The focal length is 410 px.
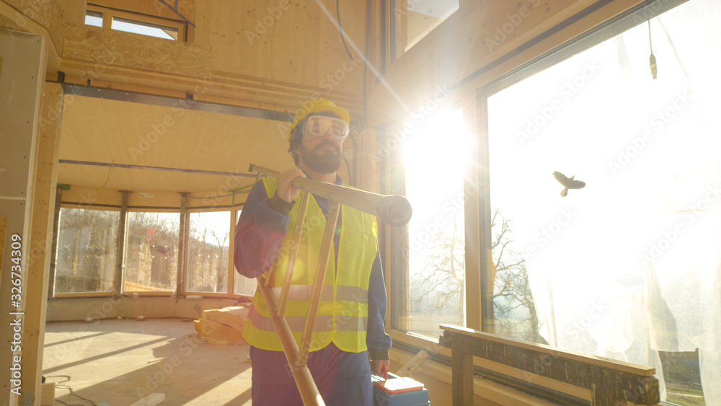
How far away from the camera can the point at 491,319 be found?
252 centimetres

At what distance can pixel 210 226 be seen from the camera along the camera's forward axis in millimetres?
9672

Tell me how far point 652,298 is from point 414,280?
2019 millimetres

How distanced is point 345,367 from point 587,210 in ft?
4.45

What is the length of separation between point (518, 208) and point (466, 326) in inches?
34.0

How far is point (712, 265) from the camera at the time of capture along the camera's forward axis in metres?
1.48

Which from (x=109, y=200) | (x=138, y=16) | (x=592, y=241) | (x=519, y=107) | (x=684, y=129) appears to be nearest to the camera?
(x=684, y=129)

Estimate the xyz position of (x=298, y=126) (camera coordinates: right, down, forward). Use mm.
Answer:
(-314, -385, 2074)

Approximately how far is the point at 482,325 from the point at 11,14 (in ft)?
11.9

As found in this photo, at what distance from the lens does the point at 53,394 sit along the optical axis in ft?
11.9

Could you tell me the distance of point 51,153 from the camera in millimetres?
3191

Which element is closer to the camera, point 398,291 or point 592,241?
point 592,241

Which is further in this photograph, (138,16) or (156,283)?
(156,283)

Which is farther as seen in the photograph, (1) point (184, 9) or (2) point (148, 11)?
(2) point (148, 11)

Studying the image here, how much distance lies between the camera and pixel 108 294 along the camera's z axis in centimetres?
923

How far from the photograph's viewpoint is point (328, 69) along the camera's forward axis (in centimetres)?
408

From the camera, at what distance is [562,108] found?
2148 mm

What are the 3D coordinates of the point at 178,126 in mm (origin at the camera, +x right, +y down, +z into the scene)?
(-2302, -966, 5207)

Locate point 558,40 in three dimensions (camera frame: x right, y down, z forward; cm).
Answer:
(105, -86, 219)

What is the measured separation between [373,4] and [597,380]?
13.0 feet

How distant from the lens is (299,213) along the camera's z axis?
4.24 ft

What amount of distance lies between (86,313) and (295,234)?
9.75 m

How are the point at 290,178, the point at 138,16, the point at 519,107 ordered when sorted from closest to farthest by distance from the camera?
the point at 290,178, the point at 519,107, the point at 138,16
